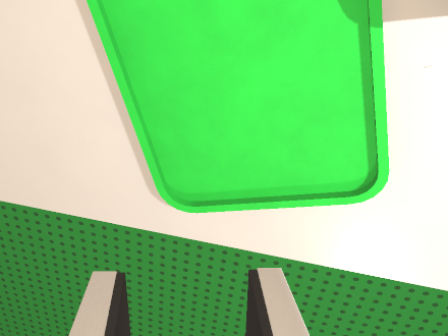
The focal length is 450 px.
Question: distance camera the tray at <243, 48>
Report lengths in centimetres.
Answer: 32.8 centimetres

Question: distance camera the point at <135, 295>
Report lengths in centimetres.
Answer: 179.1 centimetres

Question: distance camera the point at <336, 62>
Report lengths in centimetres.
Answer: 32.5 centimetres

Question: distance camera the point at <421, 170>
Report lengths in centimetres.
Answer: 37.0 centimetres

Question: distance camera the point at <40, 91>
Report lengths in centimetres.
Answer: 38.1 centimetres

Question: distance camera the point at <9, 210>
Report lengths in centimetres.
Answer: 162.0 centimetres

